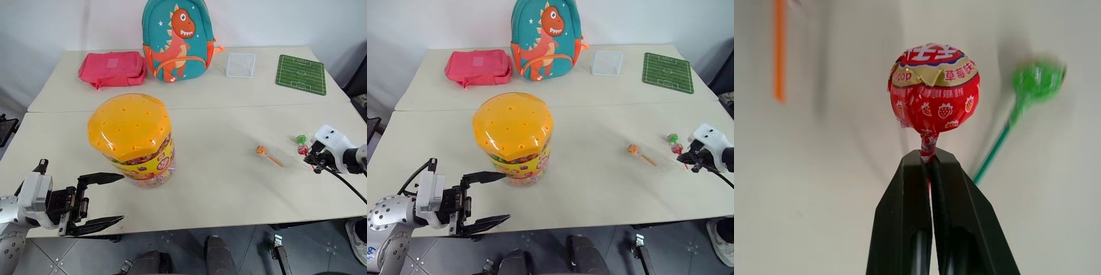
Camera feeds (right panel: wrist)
The red lollipop seen at [934, 92] is approximately 1.3 inches in width.
From the lens, the red lollipop seen at [934, 92] is about 2.9 inches away.
